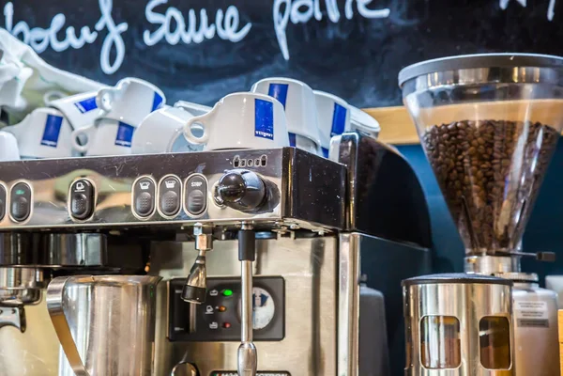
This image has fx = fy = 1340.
Tip to tip, the black plastic lid at (x=455, y=279) measures about 0.12 meters.
The object referred to as the white coffee cup at (x=241, y=123) is roughly 0.11 meters long.
In the real scene, the control panel at (x=228, y=311) and the white coffee cup at (x=241, y=123) are separated by 0.22 meters, point to point.
